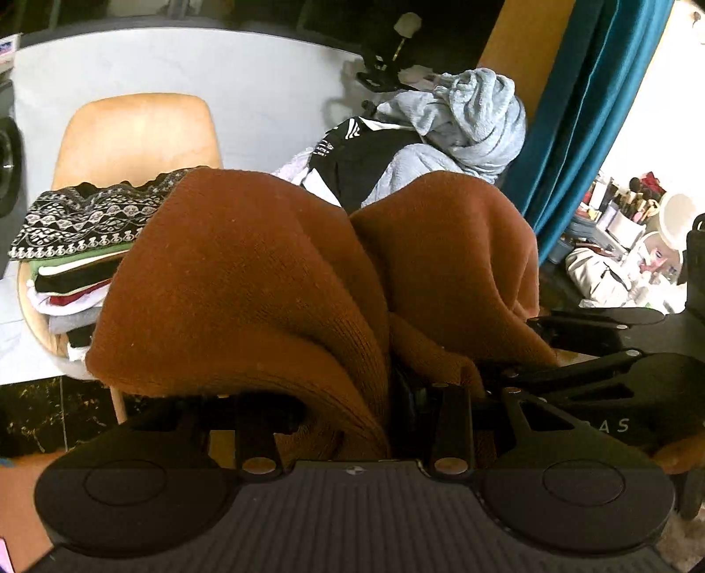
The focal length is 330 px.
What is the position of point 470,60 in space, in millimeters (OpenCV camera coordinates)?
(790, -1544, 1695)

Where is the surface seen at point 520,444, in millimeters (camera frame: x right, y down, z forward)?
(38, 35, 62)

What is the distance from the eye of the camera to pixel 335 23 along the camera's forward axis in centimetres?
143.5

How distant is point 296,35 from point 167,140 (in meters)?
1.306

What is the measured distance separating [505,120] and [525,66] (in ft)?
0.804

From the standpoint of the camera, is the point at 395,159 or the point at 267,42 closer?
the point at 395,159

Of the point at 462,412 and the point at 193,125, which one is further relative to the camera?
the point at 193,125

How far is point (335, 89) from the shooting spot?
171.2 centimetres

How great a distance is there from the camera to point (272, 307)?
0.086 metres

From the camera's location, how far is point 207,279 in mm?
82

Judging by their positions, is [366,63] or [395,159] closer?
[395,159]

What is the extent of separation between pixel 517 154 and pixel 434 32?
1612 mm

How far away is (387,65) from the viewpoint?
1.454 m

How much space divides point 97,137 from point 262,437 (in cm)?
86.3

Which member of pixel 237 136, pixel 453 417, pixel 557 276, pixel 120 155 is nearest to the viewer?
pixel 453 417

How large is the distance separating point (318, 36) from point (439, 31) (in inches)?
30.41

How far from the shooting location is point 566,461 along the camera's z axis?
0.172ft

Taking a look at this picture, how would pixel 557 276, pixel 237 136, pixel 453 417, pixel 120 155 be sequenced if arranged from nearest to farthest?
pixel 453 417 < pixel 120 155 < pixel 557 276 < pixel 237 136

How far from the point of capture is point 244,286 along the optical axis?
84 mm

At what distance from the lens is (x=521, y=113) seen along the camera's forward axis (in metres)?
0.574

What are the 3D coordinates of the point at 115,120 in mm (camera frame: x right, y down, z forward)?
(-580, -417, 559)

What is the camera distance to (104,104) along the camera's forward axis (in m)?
0.531

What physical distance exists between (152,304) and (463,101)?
2.271 ft
